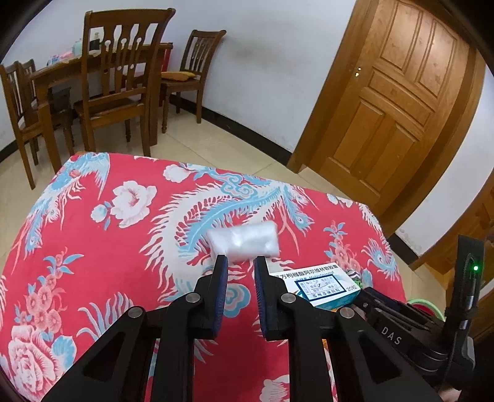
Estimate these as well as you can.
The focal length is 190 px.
Input: Ignore everything else; how wide is the white packet, in centimeters?
Output: 3.5
Input: Work out how far the white packet is from the camera's viewpoint. I need it in centimeters.
Output: 18.3
